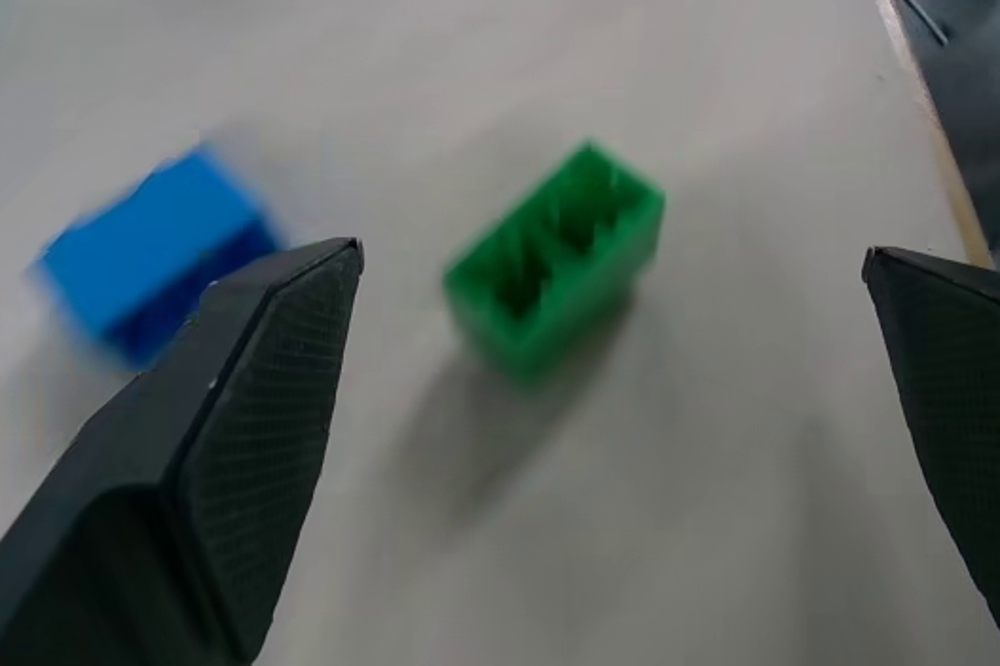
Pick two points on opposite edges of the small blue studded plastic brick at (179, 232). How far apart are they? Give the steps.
Physical span ≈ 3.1 cm
Edges: (76, 323), (235, 183)
Span in the image = √((235 - 76)² + (323 - 183)²) = 212 px
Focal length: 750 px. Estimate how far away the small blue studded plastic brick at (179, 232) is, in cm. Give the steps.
Distance from the camera = focal length · physical span / span in the image = 750 · 3.1 / 212 = 11.0 cm
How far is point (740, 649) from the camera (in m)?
0.095
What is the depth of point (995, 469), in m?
0.073
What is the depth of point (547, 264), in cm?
11.6
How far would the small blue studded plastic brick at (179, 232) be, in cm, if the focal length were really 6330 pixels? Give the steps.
Distance from the camera = focal length · physical span / span in the image = 6330 · 3.1 / 212 = 92.6 cm
